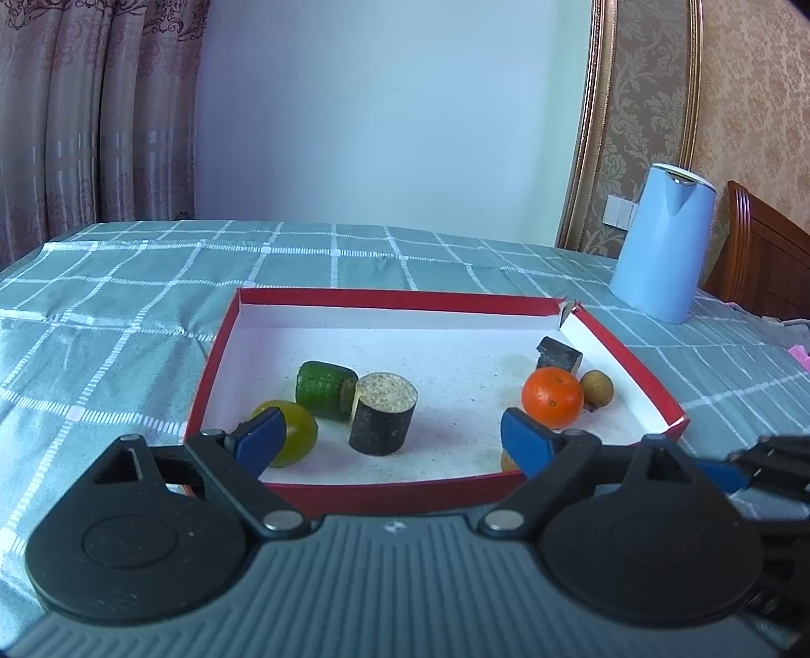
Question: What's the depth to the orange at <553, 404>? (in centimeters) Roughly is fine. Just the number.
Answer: 23

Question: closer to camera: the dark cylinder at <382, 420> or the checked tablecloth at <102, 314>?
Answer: dark cylinder

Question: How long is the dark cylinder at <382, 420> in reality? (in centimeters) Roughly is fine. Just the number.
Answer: 5

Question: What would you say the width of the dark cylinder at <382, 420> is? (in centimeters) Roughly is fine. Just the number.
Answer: 3

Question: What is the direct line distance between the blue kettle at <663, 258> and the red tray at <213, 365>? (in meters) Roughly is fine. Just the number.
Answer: 0.58

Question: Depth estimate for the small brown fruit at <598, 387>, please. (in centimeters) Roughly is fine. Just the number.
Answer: 25

